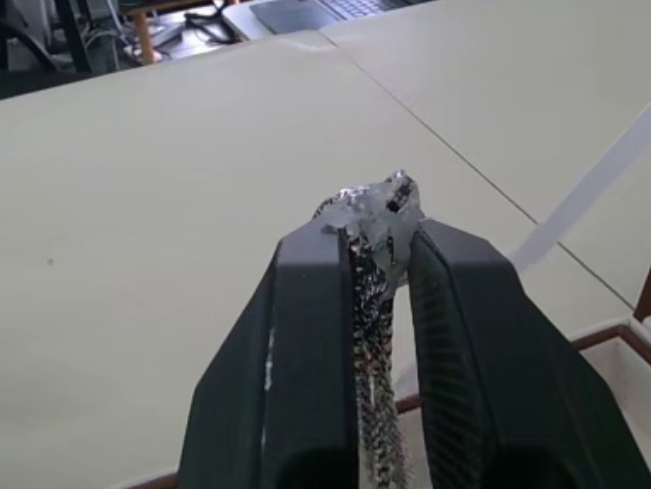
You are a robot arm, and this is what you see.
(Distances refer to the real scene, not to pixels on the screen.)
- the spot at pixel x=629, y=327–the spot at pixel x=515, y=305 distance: 145 millimeters
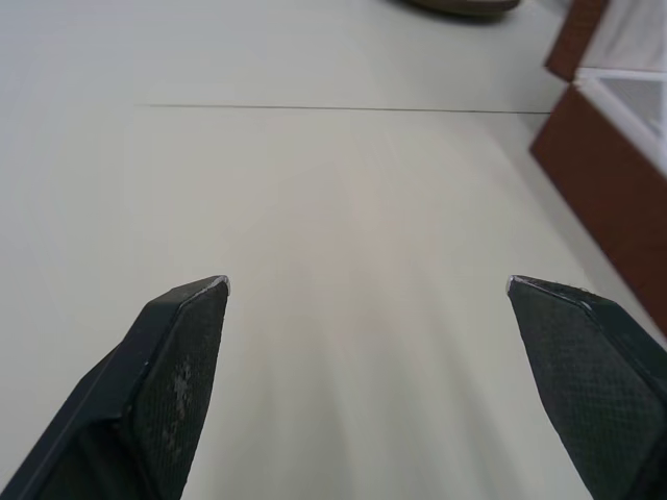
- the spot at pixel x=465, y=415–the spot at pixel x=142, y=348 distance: 133 millimeters
